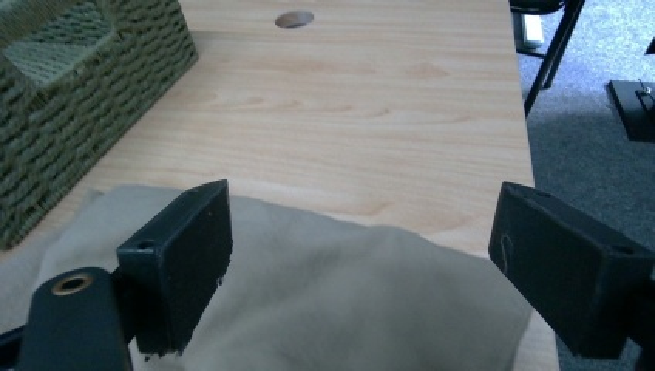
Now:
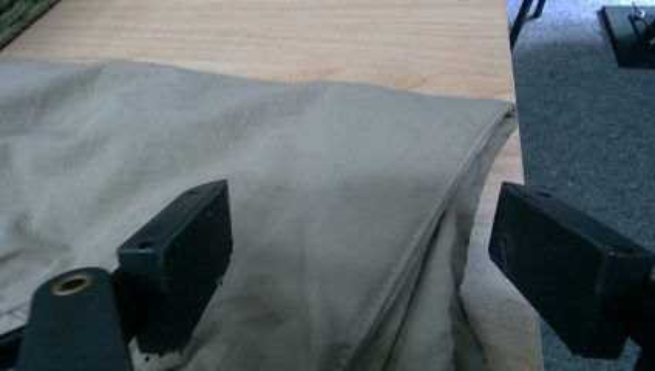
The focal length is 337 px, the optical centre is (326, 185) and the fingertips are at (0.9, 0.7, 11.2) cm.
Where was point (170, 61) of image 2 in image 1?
[246, 180]
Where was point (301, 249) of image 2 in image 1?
out of view
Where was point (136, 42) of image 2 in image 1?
[216, 158]
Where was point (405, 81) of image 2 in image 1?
[448, 219]
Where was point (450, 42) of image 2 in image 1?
[484, 183]
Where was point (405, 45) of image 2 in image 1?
[446, 182]
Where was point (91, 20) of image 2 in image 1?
[176, 132]
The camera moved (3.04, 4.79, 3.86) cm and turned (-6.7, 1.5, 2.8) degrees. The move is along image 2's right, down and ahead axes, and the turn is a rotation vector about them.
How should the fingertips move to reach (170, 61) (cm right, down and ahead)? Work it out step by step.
Same point in image 1: (246, 180)
Lens distortion: small
Corrected for the turn = (246, 180) rotated by (6.7, -1.5, -2.8) degrees = (235, 144)
Disparity in y = 144 - 61 = 83 px
Pixels from centre = 144 - 185 = -41 px
Depth = (focal length * move down - pixels from centre * move ahead) / disparity = (337 * 4.79 - (-41) * 3.86) / 83 = (1614.23 - (-158.26)) / 83 = 1772.49 / 83 = 21.4 cm
Right of the camera ~ -10.0 cm
Down from the camera ~ -7.9 cm
From the fingertips = (right, down, depth) - fingertips = (-10.0, -7.9, 21.4) - (0.9, 0.7, 11.2) = (-10.9, -8.6, 10.2) cm
Is that point where the fingertips would close? no
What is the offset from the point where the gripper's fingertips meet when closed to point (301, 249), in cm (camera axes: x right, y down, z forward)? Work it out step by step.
Same point in image 1: out of view, so can't triangulate
Depth ~ 11.5 cm
Right of the camera = (x - centre x) * depth / focal length = (301 - 326) * 11.5 / 337 = -0.9 cm
Down from the camera = (y - centre y) * depth / focal length = (249 - 185) * 11.5 / 337 = 2.2 cm
From the fingertips = (right, down, depth) - fingertips = (-0.9, 2.2, 11.5) - (0.9, 0.7, 11.2) = (-1.8, 1.5, 0.3) cm
Is that point where the fingertips would close? maybe
